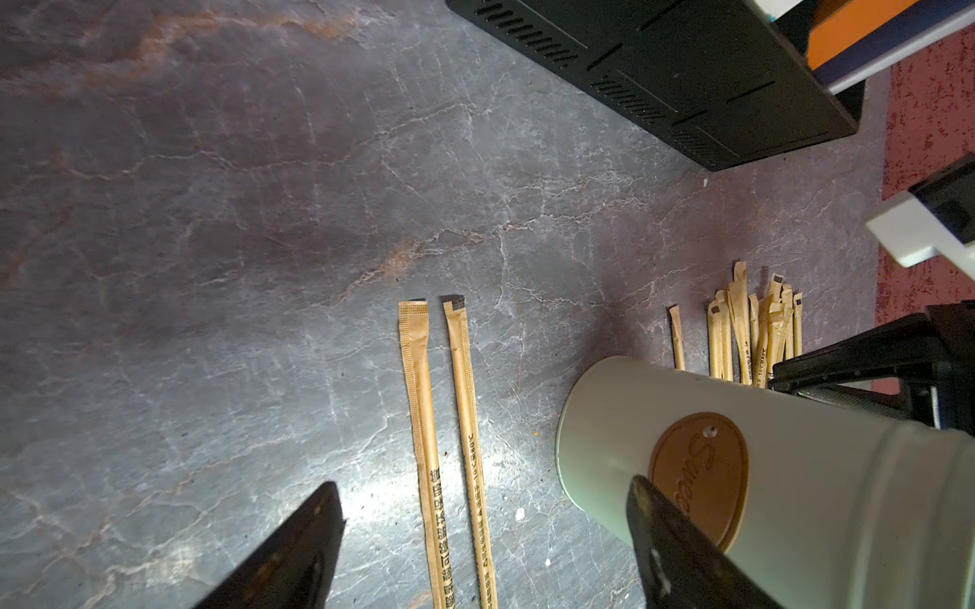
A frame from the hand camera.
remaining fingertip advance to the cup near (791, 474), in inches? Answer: 1 inch
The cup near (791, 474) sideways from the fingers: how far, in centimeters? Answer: 12 centimeters to the right
